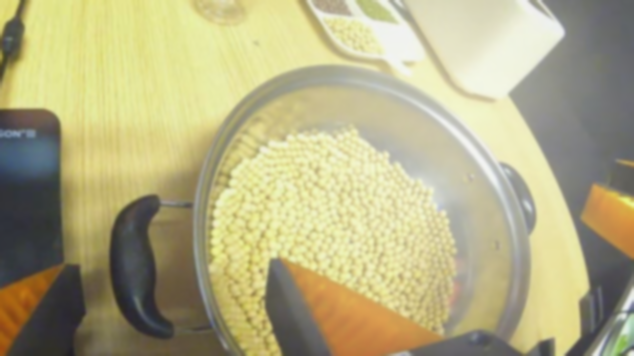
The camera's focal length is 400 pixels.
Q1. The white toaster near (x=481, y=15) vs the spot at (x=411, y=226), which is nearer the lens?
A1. The spot at (x=411, y=226).

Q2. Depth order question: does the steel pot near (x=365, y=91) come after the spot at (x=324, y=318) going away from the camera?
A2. Yes.

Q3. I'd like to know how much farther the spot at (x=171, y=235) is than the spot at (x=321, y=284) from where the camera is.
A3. 8.8 cm.

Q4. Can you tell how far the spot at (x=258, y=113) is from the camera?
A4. 22.3 cm.

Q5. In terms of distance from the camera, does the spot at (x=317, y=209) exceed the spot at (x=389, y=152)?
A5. No.

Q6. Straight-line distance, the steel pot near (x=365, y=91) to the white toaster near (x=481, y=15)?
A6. 25.5 cm.

